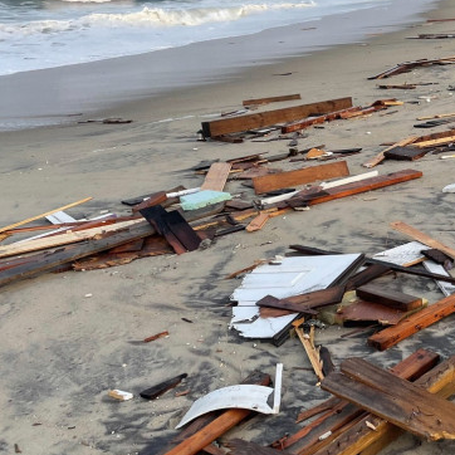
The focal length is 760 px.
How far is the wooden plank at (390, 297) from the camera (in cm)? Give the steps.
Edge pixels: (356, 289), (422, 306)
True size ≈ 36.6 cm
Apparent size = sqrt((422 - 356)^2 + (306 - 289)^2) = 68 px
Distance = focal length * true size / apparent size = 760 * 36.6 / 68 = 409.1 cm
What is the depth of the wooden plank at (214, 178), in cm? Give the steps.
Edge pixels: (221, 161), (211, 190)
True size ≈ 28.5 cm
Apparent size = sqrt((221 - 211)^2 + (190 - 161)^2) = 31 px
Distance = focal length * true size / apparent size = 760 * 28.5 / 31 = 698.7 cm
